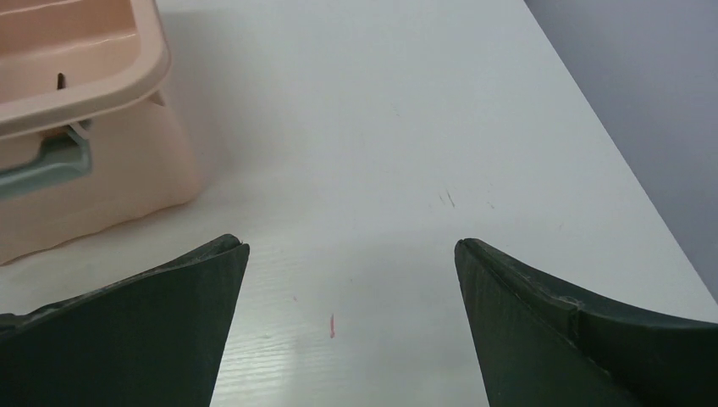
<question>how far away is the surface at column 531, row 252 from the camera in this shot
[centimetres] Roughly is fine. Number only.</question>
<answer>30</answer>
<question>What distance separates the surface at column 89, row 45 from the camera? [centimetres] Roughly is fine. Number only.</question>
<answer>39</answer>
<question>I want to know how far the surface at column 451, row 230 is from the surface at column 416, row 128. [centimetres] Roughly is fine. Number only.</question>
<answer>11</answer>
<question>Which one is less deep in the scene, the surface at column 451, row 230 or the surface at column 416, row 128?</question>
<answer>surface at column 451, row 230</answer>
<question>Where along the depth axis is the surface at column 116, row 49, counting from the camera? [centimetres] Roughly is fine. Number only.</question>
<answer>38</answer>
